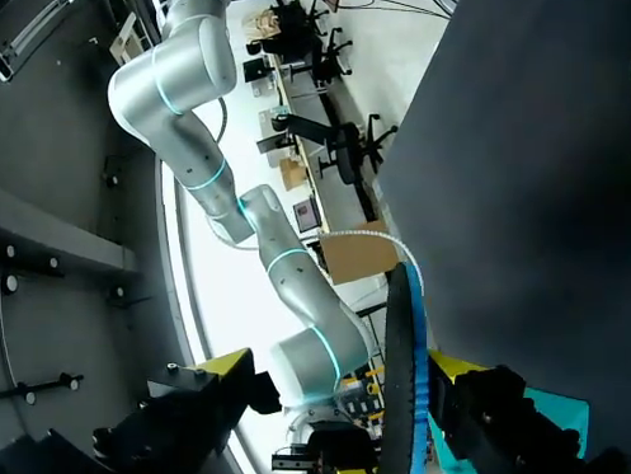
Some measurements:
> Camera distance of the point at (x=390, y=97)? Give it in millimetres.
It's about 2078 millimetres away.
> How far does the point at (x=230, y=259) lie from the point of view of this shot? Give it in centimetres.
Roughly 320.1 centimetres.
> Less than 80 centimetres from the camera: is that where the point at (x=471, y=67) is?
Yes
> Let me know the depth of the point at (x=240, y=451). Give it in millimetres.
About 2343 millimetres from the camera.
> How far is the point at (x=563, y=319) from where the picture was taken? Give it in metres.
Close to 0.262 metres.
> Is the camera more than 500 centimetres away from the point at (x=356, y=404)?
No
